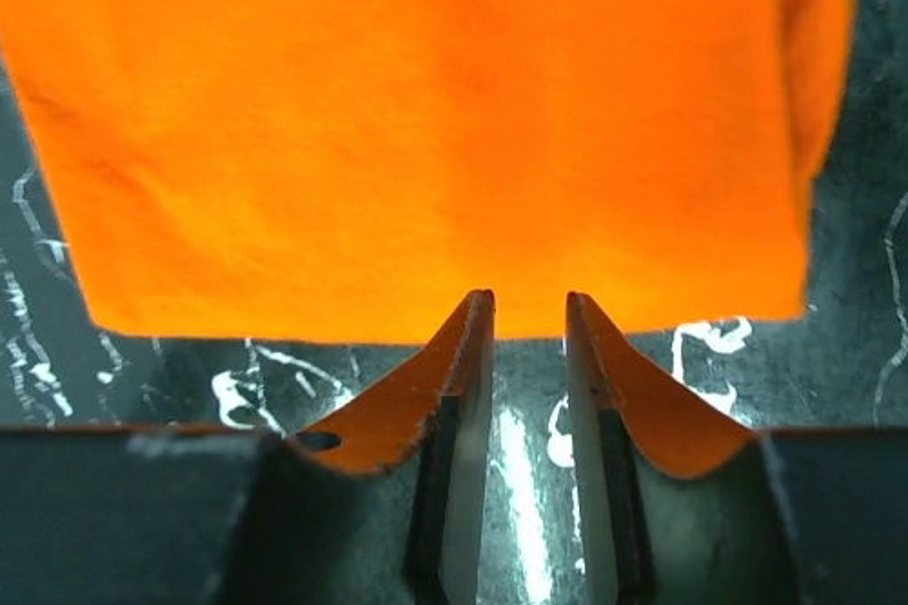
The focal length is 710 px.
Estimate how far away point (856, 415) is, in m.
0.214
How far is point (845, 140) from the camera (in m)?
0.178
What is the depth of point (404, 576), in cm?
6.8
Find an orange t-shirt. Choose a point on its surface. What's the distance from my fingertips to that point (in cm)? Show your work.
Where the fingertips would meet: at (527, 307), depth ≈ 14.9 cm
Orange t-shirt: at (440, 44), depth ≈ 17.1 cm
Ahead = object depth − fingertip depth = 17.1 − 14.9 = 2.2 cm
Right of the fingertips ≈ -2.1 cm
Down from the fingertips ≈ -6.0 cm
Straight-line distance = √(ahead² + right² + down²) = √(2.2² + (-2.1)² + (-6.0)²) = 6.7 cm
